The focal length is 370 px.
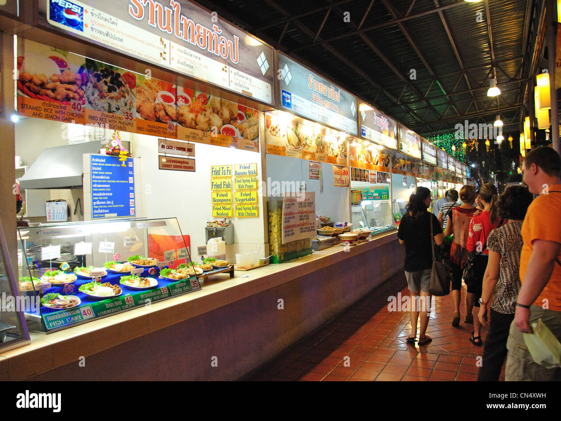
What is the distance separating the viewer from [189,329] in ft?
10.6

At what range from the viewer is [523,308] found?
205 cm

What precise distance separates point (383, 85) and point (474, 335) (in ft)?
37.2

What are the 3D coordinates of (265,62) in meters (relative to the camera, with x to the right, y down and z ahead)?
(-0.17, -1.70, 4.31)

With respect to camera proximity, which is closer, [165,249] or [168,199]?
[165,249]

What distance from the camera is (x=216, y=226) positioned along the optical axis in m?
4.65

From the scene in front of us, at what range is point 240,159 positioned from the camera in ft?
15.2

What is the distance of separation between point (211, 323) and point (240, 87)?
2343mm

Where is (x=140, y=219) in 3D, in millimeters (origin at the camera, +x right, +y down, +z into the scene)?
(-1266, 80, 3383)

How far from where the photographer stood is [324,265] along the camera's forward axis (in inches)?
196

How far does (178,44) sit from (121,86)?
0.62m

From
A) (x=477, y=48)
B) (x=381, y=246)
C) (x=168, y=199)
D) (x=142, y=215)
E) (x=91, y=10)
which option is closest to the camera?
(x=91, y=10)

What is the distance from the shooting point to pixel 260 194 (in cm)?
446

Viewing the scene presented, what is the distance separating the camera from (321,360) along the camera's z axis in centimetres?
420

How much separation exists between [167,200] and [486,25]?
9.26 m

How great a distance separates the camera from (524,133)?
10770 millimetres

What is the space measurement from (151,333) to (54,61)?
2035mm

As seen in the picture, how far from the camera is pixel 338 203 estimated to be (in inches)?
284

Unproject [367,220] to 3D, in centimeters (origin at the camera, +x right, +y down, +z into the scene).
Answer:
(197, 23, 848)

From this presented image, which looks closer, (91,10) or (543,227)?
(543,227)

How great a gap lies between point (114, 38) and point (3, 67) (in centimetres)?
74
